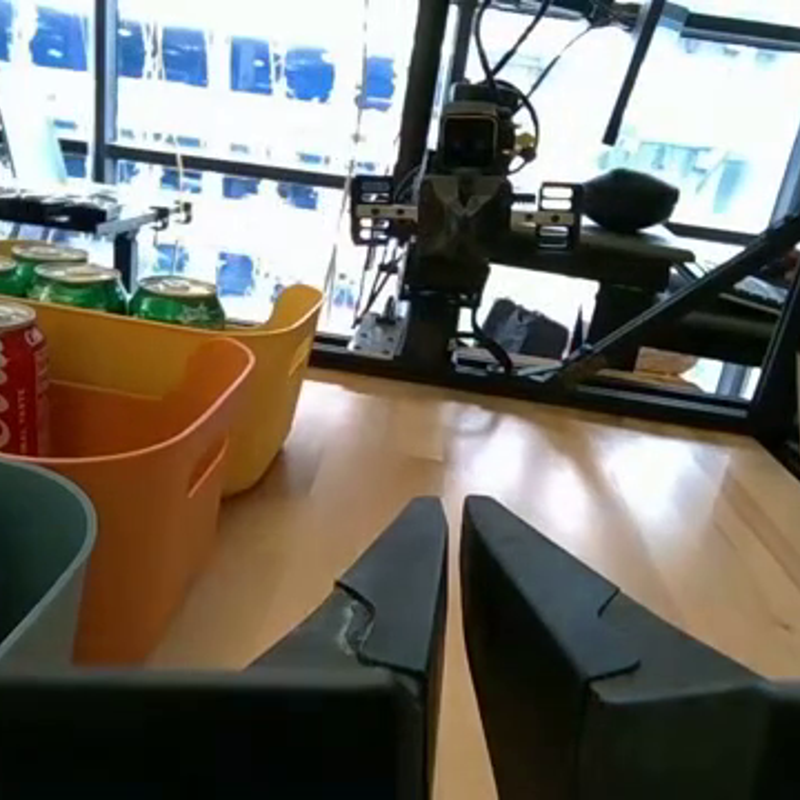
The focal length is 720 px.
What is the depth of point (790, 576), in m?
0.46
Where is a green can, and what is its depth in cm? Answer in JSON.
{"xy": [176, 301], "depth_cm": 47.8}
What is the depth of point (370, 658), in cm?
6.0
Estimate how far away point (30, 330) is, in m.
0.37
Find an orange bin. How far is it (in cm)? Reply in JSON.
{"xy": [123, 470], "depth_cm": 26.9}
